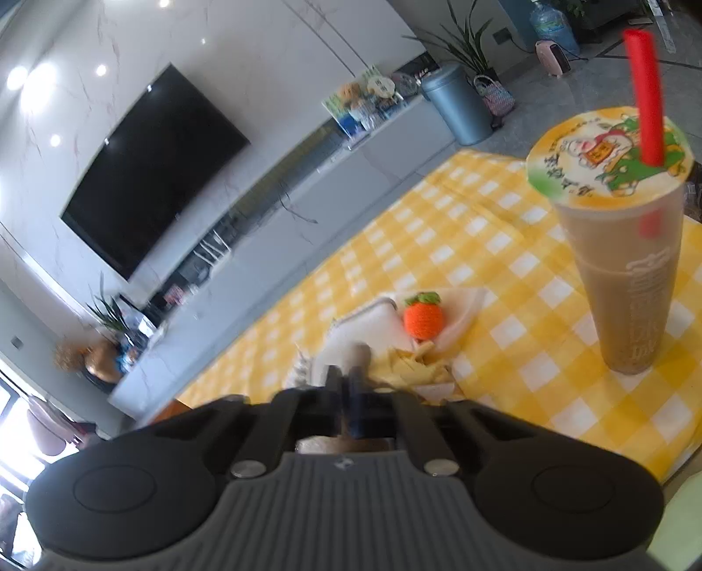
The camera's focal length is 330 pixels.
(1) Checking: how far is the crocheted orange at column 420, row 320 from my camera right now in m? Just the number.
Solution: 0.34
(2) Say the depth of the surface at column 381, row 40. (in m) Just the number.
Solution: 1.44
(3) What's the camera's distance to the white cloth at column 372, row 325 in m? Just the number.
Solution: 0.41
